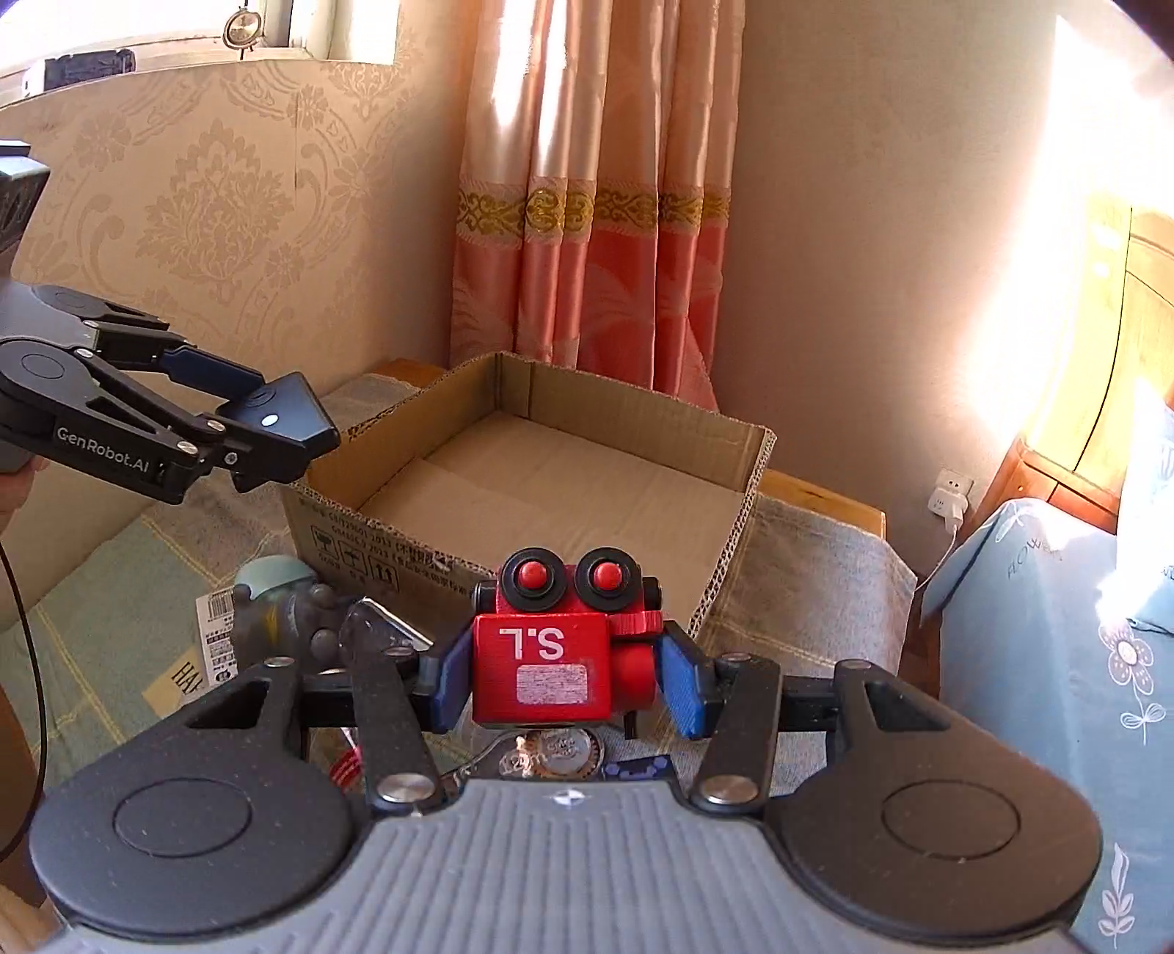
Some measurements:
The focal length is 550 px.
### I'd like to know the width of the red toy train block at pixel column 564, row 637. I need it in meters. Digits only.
0.043

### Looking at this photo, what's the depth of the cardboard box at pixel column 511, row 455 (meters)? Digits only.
0.450

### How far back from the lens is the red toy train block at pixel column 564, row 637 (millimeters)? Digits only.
119

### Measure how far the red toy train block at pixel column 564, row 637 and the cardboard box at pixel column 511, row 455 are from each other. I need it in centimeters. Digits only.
34.1

